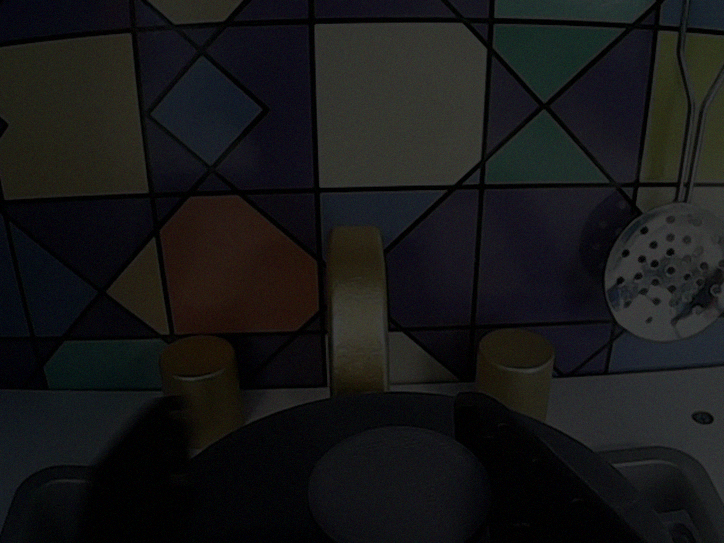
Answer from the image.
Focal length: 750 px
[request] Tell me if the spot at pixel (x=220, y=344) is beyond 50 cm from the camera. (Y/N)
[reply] N
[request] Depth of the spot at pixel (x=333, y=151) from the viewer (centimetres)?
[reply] 28.5
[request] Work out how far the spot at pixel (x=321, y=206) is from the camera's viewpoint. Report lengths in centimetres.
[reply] 29.6
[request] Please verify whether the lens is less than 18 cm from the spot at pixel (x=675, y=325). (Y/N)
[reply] N
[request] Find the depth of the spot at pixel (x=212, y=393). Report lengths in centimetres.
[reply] 28.9
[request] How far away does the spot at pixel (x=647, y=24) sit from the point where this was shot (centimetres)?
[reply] 26.4
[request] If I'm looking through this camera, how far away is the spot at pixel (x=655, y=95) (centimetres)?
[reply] 27.6
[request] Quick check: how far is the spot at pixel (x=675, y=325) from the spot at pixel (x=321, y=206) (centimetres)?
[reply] 15.6
